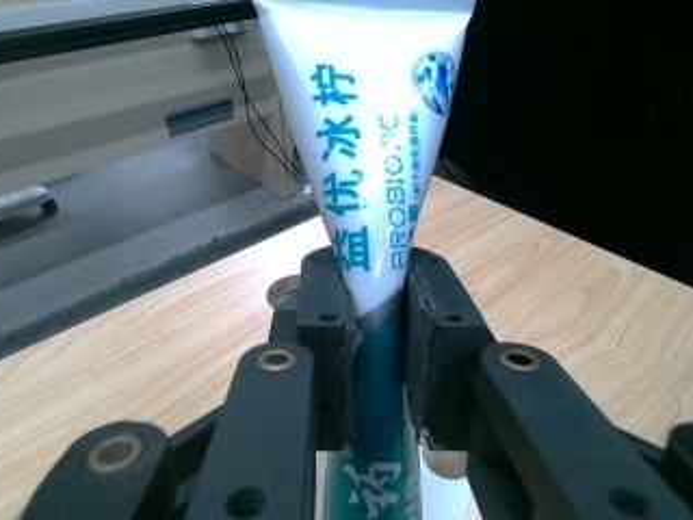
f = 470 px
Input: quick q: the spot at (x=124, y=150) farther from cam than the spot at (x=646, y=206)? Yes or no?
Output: Yes.
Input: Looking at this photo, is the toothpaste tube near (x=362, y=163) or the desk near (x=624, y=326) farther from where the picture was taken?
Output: desk
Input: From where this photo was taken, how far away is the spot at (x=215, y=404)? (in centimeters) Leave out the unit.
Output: 30.6
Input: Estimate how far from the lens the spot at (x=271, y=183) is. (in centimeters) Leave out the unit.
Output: 172.7
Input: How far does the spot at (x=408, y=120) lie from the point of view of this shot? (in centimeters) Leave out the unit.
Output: 8.1
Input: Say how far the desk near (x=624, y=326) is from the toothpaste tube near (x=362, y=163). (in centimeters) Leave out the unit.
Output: 35.4
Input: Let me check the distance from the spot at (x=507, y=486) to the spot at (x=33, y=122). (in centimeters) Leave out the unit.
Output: 132.4
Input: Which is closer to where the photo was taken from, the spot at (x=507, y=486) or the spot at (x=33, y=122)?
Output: spot at (x=507, y=486)
